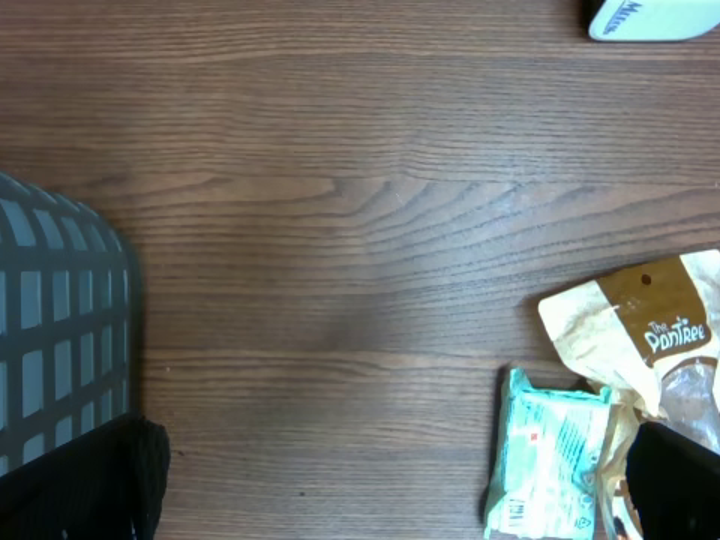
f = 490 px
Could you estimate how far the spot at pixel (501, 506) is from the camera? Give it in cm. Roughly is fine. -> Depth: 33 cm.
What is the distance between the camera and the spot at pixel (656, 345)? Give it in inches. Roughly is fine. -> 11 in, roughly.
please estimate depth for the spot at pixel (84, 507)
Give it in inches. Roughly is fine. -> Its depth is about 3 in.
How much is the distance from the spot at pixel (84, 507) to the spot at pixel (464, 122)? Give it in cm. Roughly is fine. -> Roughly 32 cm.
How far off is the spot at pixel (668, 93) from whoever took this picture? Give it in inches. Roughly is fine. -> Roughly 13 in.
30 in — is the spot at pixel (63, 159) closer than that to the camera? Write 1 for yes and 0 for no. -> 1
